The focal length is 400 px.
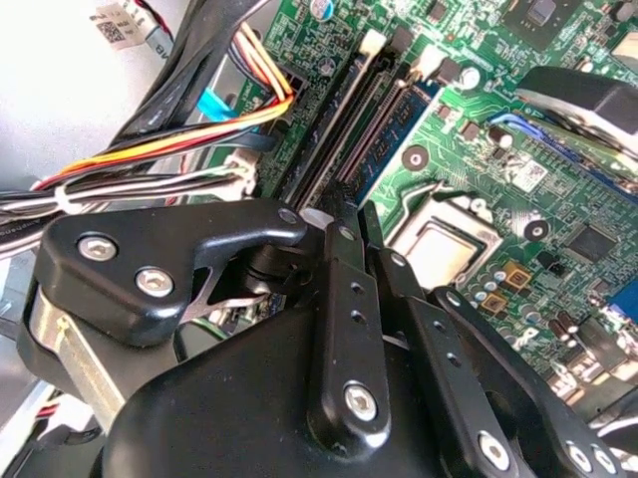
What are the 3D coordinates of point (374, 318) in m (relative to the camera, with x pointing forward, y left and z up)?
(0.091, -0.013, -0.019)

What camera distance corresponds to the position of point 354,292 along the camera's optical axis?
9.7 cm

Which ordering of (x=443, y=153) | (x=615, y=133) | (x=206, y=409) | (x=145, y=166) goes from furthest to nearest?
1. (x=443, y=153)
2. (x=145, y=166)
3. (x=615, y=133)
4. (x=206, y=409)

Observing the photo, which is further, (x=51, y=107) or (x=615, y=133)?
(x=51, y=107)

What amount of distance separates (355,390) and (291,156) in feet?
0.408

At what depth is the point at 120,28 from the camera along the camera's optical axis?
114 millimetres

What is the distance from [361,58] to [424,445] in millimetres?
122

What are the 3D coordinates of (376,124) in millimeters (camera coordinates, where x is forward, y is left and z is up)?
(165, -24, 46)

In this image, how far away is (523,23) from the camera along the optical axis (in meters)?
0.151

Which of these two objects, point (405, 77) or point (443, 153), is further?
point (443, 153)

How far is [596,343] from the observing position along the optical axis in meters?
0.219

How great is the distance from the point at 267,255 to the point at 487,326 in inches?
2.64

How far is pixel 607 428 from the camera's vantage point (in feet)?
0.619

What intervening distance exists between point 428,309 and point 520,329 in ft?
0.522

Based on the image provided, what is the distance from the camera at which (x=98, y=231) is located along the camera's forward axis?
7.8 cm

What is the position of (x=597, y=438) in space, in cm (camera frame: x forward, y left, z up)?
(8.7, -6.3, -4.5)

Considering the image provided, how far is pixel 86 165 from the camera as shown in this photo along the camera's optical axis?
124 millimetres

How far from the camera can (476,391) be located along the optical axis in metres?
0.080

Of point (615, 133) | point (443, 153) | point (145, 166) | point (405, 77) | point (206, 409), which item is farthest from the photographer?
point (443, 153)

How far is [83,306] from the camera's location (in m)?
0.070

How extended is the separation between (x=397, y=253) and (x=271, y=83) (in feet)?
0.232

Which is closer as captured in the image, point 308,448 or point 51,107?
point 308,448
